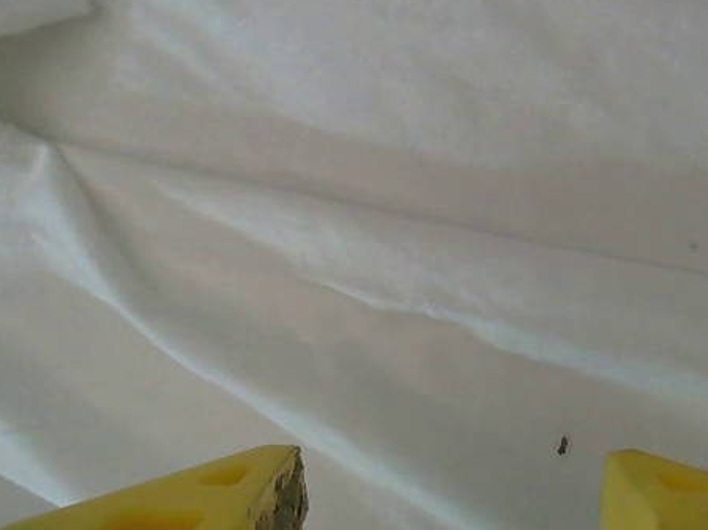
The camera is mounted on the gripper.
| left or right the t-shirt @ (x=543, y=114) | Right. |
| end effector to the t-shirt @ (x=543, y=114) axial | 8cm. |
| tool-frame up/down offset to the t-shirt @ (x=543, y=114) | 4cm up. |
